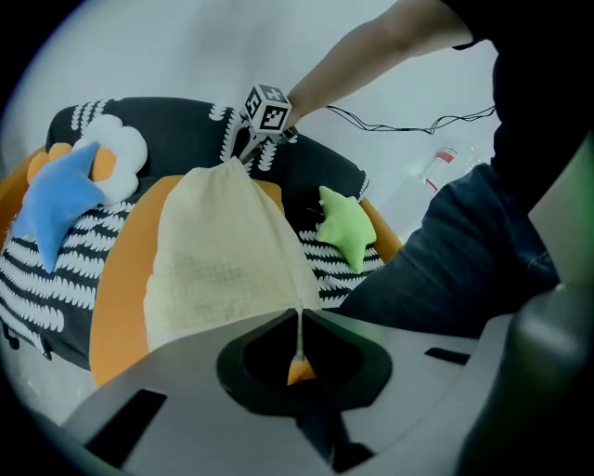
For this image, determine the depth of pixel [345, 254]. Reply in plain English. Roughly 49.9 centimeters.
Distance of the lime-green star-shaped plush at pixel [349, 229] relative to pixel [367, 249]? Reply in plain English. Straight line: 19.0 centimeters.
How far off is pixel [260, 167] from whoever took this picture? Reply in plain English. Roughly 46.0 centimeters from the viewpoint.
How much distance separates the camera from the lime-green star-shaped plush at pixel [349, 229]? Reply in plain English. Approximately 48.9 centimeters.
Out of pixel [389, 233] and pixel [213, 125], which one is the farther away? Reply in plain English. I think pixel [389, 233].
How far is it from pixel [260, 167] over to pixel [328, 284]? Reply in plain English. I'd say 45.2 centimeters.
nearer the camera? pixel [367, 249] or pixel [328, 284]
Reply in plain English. That would be pixel [328, 284].
